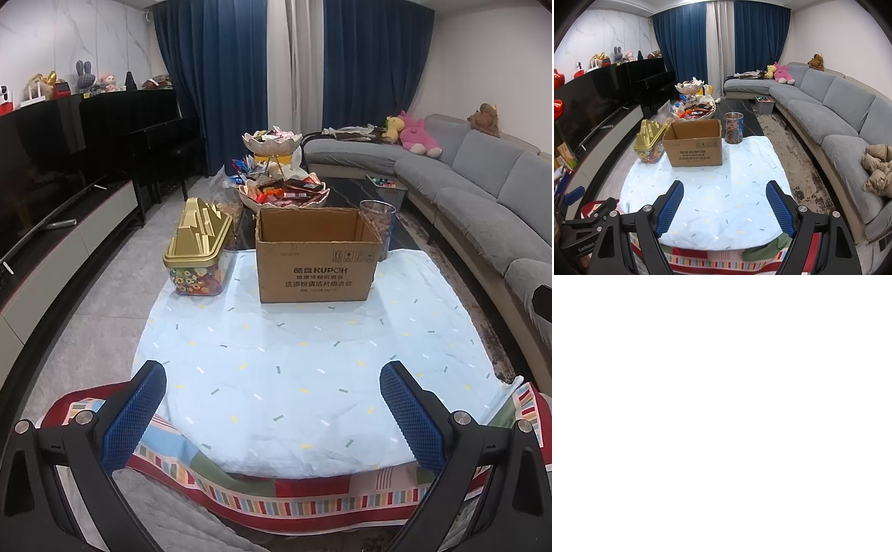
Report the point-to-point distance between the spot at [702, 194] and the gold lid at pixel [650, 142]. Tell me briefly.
Straight line: 1.1 ft.

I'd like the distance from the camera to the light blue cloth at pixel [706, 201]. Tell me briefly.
I'd estimate 1.4 ft.

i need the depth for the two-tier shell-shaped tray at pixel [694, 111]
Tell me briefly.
I'd say 2.5 ft.

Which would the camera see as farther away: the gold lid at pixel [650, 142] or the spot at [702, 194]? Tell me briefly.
The gold lid at pixel [650, 142].

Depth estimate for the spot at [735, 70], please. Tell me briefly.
It's about 8.2 ft away.

